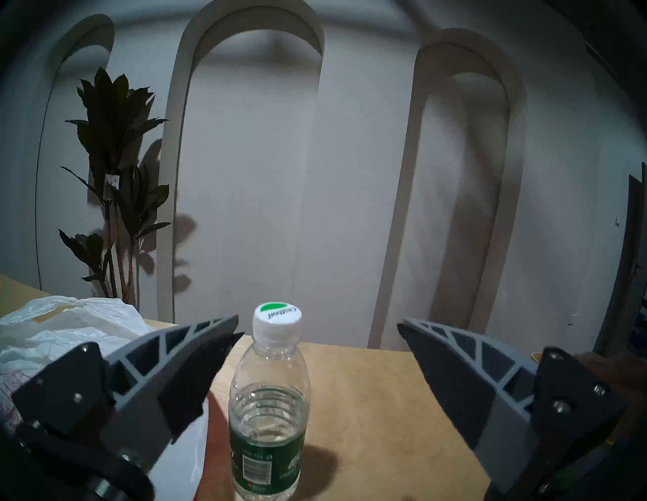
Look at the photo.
Has pixel (143, 265) got more than 2.8 metres of space between it and the camera?
Answer: No
Compute the depth of pixel (527, 255) in camera coordinates.
Answer: Roughly 1.46 metres
I need the actual distance from pixel (277, 191) to pixel (155, 258), not the on-screen one.
Answer: Roughly 0.82 metres
how far is it pixel (131, 276) to pixel (356, 232)
Answer: Roughly 1.30 metres
the depth at pixel (131, 276)?
Answer: Roughly 1.28 metres
